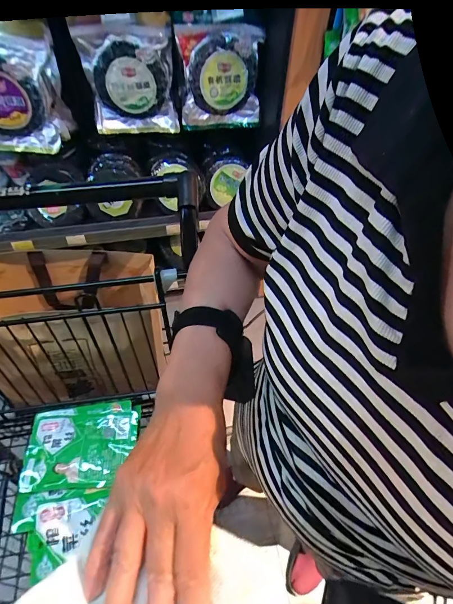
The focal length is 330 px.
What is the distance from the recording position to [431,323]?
0.168m

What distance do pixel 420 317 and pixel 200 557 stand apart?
0.615 ft

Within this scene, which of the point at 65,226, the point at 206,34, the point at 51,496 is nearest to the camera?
the point at 51,496

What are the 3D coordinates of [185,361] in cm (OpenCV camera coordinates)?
(-3.5, 5.0, 27.9)

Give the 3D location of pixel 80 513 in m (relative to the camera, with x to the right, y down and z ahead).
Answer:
(-0.203, 0.294, 0.461)

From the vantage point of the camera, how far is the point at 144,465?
0.225m

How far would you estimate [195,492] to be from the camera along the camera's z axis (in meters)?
0.209

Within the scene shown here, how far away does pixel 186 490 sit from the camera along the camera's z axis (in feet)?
0.683

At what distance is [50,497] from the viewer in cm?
47.0

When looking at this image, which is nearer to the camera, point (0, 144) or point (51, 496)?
point (51, 496)

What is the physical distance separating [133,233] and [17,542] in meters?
1.015

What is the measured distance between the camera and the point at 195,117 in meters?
0.992

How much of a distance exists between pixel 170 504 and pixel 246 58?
1076mm

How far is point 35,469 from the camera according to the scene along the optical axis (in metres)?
0.485

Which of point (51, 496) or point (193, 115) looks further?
point (193, 115)

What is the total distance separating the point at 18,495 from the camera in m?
0.490

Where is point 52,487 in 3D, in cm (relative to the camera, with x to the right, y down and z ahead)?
(-24.9, 26.6, 47.4)

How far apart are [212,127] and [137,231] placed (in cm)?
46.6

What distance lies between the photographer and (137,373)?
23.18 inches

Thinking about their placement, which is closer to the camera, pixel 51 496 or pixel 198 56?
pixel 51 496

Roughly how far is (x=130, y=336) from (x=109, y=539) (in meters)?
0.342

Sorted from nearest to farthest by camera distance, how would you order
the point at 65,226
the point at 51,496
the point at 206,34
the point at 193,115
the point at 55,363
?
the point at 51,496 < the point at 55,363 < the point at 206,34 < the point at 193,115 < the point at 65,226

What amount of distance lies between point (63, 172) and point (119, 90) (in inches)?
20.12
